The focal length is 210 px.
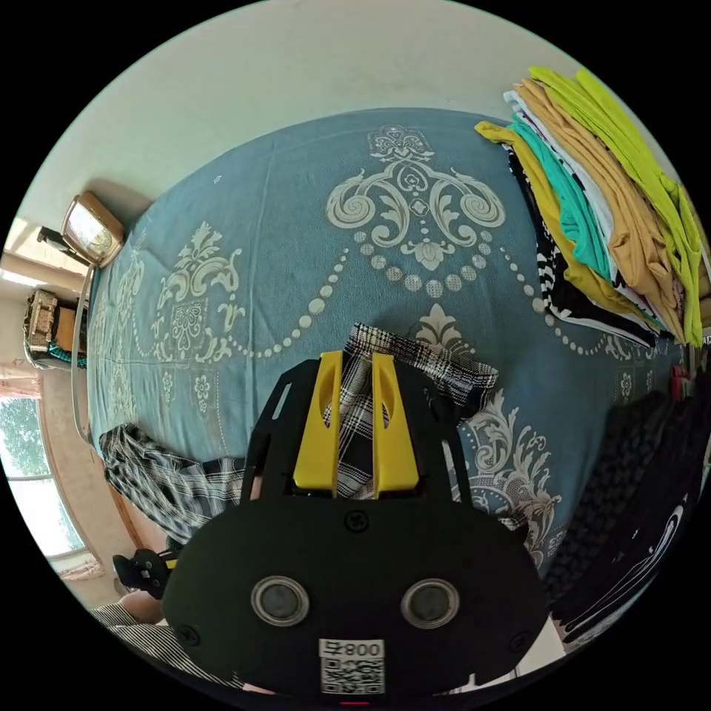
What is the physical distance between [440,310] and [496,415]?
135 millimetres

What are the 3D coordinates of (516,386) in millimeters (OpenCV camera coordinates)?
(181, 27, 198)

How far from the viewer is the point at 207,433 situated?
0.269 metres

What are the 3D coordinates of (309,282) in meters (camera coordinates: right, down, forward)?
(-0.063, -0.101, 0.250)

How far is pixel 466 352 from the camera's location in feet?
0.694

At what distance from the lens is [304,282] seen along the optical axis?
251mm

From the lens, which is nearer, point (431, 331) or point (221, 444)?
point (431, 331)

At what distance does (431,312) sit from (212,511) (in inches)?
18.37

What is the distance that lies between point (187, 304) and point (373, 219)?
34.7 centimetres

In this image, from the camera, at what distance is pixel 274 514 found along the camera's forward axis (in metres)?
0.044

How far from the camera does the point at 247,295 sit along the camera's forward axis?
26.8 centimetres

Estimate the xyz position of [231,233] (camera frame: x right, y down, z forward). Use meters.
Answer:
(-0.221, -0.223, 0.283)

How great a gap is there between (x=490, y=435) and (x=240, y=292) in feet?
1.249

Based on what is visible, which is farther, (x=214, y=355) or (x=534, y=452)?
(x=214, y=355)

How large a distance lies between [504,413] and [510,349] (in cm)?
7.3

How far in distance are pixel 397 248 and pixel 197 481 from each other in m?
0.484

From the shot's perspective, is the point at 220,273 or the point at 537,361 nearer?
the point at 537,361

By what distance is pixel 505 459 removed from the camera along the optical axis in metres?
0.194

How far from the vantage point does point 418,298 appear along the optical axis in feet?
0.737

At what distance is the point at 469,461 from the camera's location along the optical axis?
19.7 centimetres

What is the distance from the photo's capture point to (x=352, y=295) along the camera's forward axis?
238 mm
